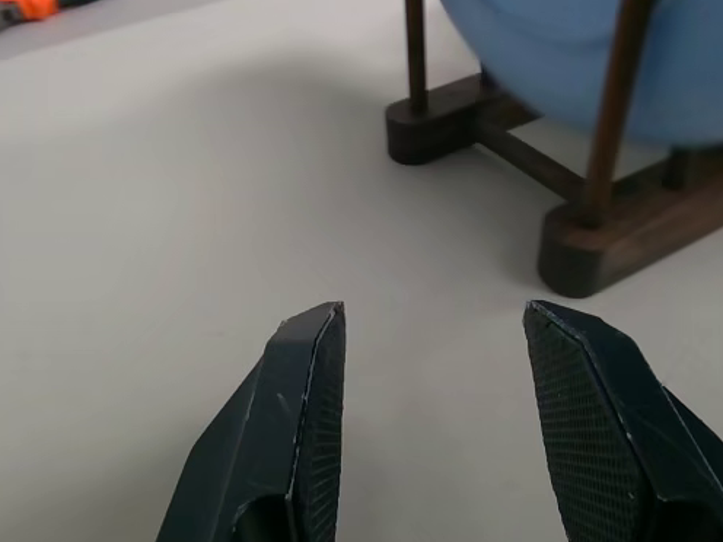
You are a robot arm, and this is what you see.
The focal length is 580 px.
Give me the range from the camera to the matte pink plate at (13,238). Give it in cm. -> I can't find the matte pink plate in this picture.
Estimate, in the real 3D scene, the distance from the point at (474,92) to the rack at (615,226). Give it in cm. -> Approx. 10.0 centimetres
